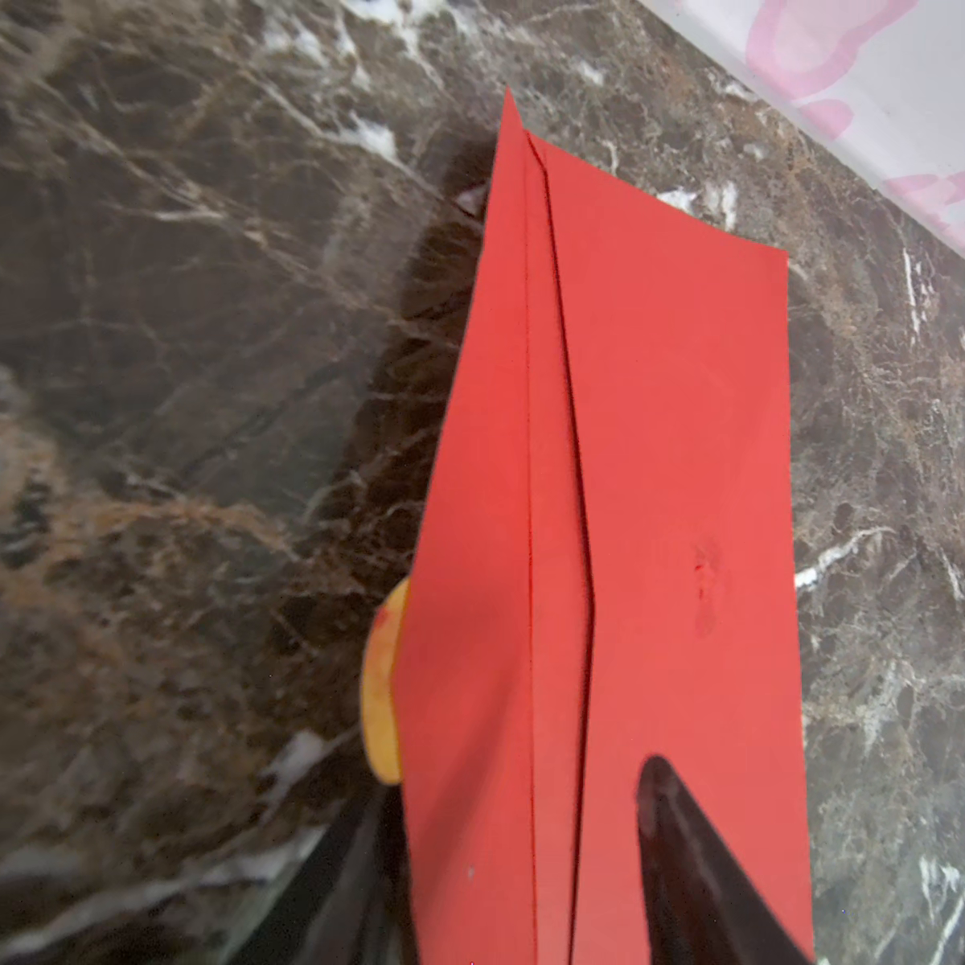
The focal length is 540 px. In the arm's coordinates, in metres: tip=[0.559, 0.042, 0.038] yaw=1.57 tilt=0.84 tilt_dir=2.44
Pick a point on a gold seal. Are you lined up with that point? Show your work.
Gold seal: pixel (380, 685)
Going straight down, the gripper lands at: (480, 762)
Error right in the image: about -0.021 m
Error up in the image: about 0.016 m
Image right, in the arm's axes = (cos(yaw), sin(yaw)) = (cos(1.57), sin(1.57)) = (0.001, 1.000)
Image up, in the arm's axes = (-sin(yaw), cos(yaw)) = (-1.000, 0.001)
Move = error right * image right + error up * image up = -0.021 * (0.001, 1.000) + 0.016 * (-1.000, 0.001) = (-0.016, -0.021) m
Target = tip + move = (0.559, 0.042) + (-0.016, -0.021) = (0.543, 0.021) m
Length of the move = sqrt((-0.016)^2 + (-0.021)^2) = 0.026 m
Lined up (within 0.02 m)? 0.026 >= 0.02, so no
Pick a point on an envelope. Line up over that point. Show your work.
Envelope: pixel (670, 420)
Going straight down, the gripper lands at: (480, 762)
Error right in the image: about 0.058 m
Error up in the image: about 0.073 m
Image right, in the arm's axes = (cos(yaw), sin(yaw)) = (cos(1.57), sin(1.57)) = (0.001, 1.000)
Image up, in the arm's axes = (-sin(yaw), cos(yaw)) = (-1.000, 0.001)
Move = error right * image right + error up * image up = 0.058 * (0.001, 1.000) + 0.073 * (-1.000, 0.001) = (-0.073, 0.058) m
Target = tip + move = (0.559, 0.042) + (-0.073, 0.058) = (0.486, 0.100) m
Length of the move = sqrt((-0.073)^2 + 0.058^2) = 0.093 m
Lined up already (within 0.02 m)? 0.093 >= 0.02, so no
